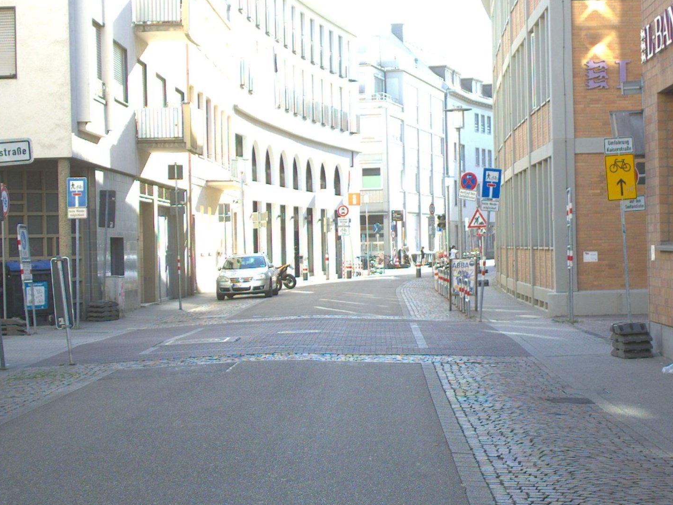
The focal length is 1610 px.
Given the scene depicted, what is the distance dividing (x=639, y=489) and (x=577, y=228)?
78.2 feet

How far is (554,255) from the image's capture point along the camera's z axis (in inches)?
1493

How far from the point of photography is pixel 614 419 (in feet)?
49.1

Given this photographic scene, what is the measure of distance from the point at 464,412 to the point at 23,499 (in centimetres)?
608

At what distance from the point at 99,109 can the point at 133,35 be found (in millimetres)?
6237

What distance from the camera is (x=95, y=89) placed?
115 feet

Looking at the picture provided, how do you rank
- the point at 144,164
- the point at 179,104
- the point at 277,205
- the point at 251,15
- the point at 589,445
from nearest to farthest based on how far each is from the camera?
the point at 589,445
the point at 144,164
the point at 179,104
the point at 251,15
the point at 277,205

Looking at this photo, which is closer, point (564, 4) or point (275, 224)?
point (564, 4)

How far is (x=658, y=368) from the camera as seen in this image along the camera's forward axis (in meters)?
20.2

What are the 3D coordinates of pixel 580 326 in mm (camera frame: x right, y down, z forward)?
(4570, 1374, 30138)

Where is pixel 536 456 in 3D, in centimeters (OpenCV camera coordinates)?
(150, 152, 1208)

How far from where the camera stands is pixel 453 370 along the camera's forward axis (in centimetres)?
2034

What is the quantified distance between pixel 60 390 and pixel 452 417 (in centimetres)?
580

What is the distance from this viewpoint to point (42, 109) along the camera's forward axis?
3447cm

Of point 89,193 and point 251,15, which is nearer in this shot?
point 89,193

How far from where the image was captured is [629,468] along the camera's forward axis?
1140cm

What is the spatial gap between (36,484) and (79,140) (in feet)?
79.6

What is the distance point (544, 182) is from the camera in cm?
3910

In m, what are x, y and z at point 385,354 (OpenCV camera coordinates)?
(0.69, 1.44, 22.99)

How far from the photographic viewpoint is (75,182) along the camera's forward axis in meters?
34.5

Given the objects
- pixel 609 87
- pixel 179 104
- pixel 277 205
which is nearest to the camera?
pixel 609 87

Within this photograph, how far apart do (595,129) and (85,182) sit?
35.7 feet

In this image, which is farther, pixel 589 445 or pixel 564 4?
pixel 564 4
